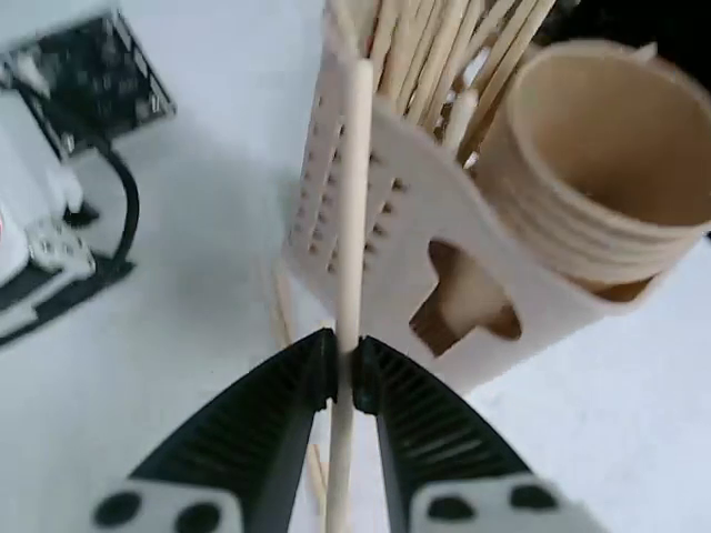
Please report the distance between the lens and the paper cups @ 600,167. 20.4 cm
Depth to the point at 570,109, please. 19.1 cm
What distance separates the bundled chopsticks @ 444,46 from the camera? 19.6 cm
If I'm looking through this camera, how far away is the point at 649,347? 37.2 cm
